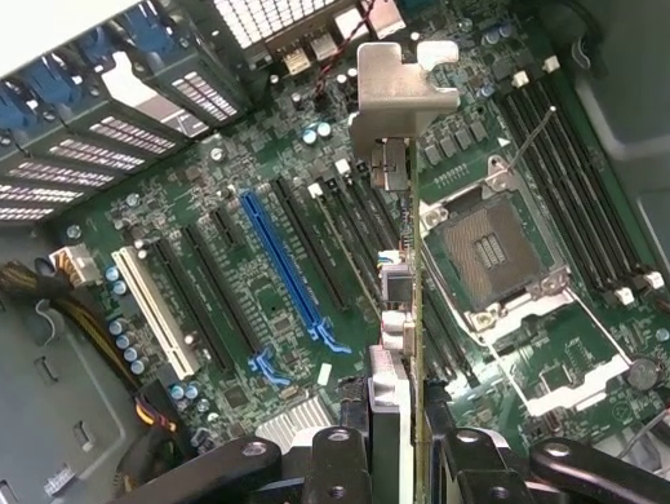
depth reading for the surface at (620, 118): 28 centimetres
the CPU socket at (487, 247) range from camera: 31 centimetres
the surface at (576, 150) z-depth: 30 centimetres
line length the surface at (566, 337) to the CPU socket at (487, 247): 8 centimetres
